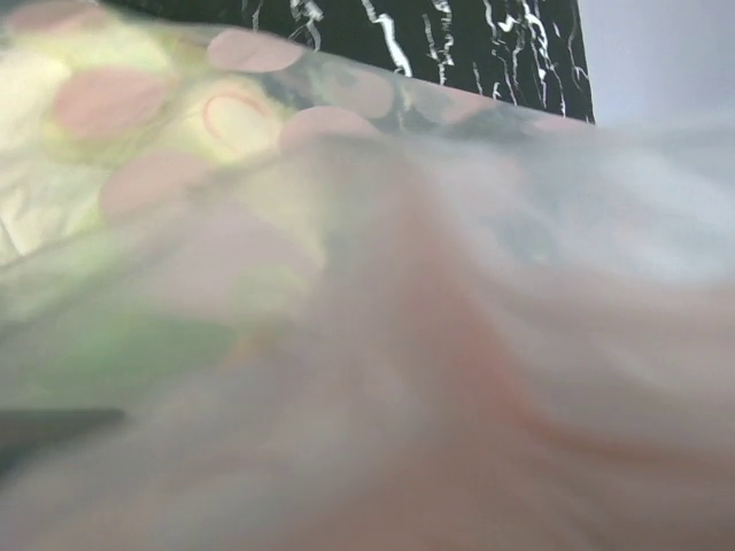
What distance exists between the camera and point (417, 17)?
0.863 feet

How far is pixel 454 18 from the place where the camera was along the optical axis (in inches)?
11.05

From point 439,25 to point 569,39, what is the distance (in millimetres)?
148

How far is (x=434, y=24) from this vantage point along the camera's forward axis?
0.891ft

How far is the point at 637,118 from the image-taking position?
16.32 inches

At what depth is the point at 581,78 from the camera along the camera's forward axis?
1.225 feet

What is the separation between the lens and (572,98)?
0.367m

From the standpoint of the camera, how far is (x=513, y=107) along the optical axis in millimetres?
324

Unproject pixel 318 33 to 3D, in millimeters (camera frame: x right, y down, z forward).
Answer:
(-26, -125, 226)

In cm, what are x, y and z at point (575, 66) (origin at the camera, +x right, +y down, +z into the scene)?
(17.1, -17.6, 36.6)

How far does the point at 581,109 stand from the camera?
0.377 m

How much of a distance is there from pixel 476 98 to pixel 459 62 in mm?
25

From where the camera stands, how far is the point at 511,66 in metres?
0.318

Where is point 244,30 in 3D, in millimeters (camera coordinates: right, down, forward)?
(-58, -115, 204)
